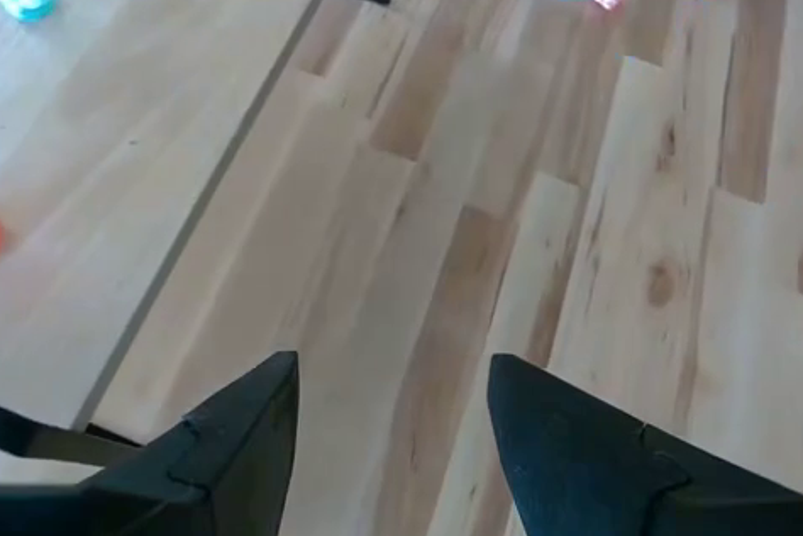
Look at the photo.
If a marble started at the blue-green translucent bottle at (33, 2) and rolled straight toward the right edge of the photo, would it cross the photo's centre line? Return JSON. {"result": "yes"}
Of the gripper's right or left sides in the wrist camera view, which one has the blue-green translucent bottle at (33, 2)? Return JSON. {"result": "left"}
